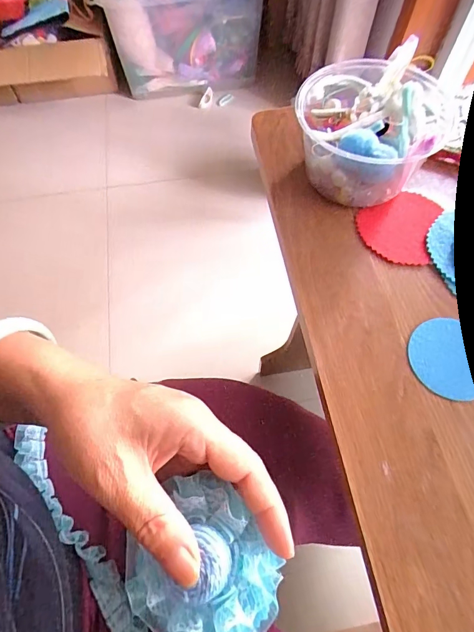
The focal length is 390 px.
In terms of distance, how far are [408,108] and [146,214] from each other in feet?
3.369

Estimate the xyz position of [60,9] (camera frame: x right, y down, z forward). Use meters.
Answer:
(-0.538, -0.932, 1.175)

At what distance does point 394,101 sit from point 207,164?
3.622 ft

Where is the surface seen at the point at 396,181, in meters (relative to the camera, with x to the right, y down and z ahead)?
(0.119, -0.101, 0.289)

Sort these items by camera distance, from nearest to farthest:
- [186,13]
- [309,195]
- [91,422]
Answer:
[91,422], [309,195], [186,13]

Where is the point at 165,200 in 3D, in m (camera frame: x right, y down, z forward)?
(-0.223, -0.361, 1.207)

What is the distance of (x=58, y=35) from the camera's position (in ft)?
4.124

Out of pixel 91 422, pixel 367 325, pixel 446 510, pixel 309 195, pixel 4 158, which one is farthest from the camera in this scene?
pixel 4 158

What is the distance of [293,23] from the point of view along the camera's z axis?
118.2 centimetres

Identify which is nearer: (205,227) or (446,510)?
(446,510)

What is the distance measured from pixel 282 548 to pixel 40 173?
57.65 inches

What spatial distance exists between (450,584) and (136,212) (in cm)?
120.7

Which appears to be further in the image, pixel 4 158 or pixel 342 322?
pixel 4 158

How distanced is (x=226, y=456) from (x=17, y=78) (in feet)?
4.867

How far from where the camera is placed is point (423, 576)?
0.210m

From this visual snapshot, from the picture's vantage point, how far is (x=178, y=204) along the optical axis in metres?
1.196

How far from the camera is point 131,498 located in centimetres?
17.4

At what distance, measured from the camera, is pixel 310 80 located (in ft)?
0.962

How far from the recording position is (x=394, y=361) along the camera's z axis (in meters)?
0.263

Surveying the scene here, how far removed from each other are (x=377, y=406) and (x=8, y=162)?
151.8 cm

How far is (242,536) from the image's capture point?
193 mm

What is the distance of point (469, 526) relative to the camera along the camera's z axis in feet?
0.720

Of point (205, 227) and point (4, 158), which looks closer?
point (205, 227)
